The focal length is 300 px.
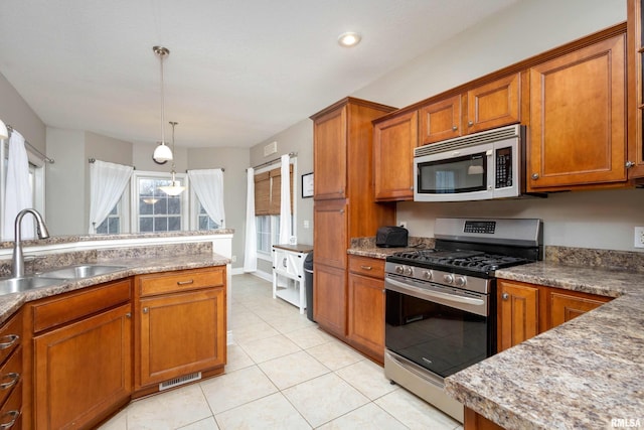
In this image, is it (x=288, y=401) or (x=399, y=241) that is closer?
(x=288, y=401)

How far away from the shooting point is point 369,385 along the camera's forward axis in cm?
224

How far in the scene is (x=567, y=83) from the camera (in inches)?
65.6

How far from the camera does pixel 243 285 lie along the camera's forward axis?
17.2 ft

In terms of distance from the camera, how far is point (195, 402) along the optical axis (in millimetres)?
2033

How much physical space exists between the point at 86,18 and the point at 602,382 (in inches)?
130

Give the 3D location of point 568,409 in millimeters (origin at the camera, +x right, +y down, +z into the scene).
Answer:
(392, 309, 480)

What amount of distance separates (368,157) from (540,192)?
145 centimetres

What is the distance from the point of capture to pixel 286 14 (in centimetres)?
223

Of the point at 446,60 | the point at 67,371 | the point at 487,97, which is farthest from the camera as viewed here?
the point at 446,60

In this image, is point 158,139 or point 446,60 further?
point 158,139

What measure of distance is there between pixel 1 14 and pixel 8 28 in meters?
0.20

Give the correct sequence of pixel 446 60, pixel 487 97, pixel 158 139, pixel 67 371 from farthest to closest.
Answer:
pixel 158 139, pixel 446 60, pixel 487 97, pixel 67 371

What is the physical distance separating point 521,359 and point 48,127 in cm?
622

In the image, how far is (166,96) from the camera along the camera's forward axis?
3633 millimetres

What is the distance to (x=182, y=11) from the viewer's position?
7.11ft

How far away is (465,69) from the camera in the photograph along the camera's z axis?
2496 mm

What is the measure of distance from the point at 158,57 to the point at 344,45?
5.61 feet

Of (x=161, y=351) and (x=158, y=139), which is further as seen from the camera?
(x=158, y=139)

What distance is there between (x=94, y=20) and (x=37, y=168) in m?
3.14

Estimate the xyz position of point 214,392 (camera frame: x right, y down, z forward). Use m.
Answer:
(-0.76, 1.26, 2.15)

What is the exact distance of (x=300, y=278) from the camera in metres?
3.81

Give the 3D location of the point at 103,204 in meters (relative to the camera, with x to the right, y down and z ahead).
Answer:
(-3.68, -0.17, 5.07)
